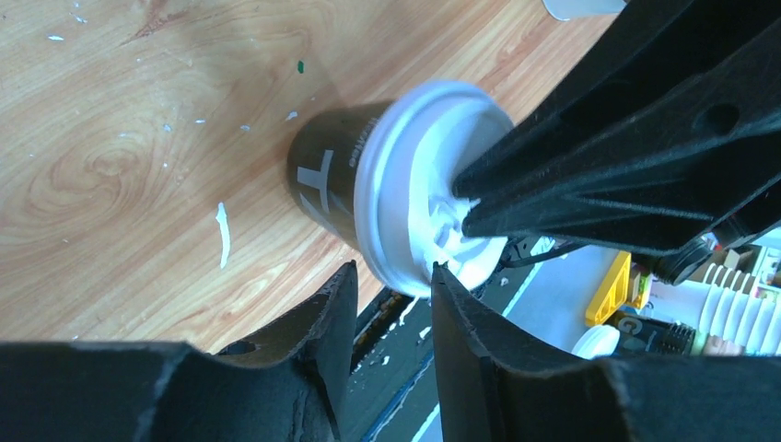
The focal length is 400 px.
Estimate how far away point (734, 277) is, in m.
0.72
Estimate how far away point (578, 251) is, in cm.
51.9
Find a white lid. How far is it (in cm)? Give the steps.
Position in the image: (598, 343)
Edges: (577, 342), (618, 342)
Size in pixels = 618 - 577 = 41 px
Physical size: about 6.0 cm
Depth = focal length * physical size / size in pixels = 400 * 6.0 / 41 = 58.5 cm
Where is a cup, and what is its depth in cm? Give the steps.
Position in the image: (380, 154)
Edges: (391, 287), (403, 96)
Size in pixels = sqrt((403 - 391)^2 + (287 - 96)^2) = 191 px
Physical size: about 7.0 cm
Depth = focal length * physical size / size in pixels = 400 * 7.0 / 191 = 14.7 cm
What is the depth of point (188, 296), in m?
0.20
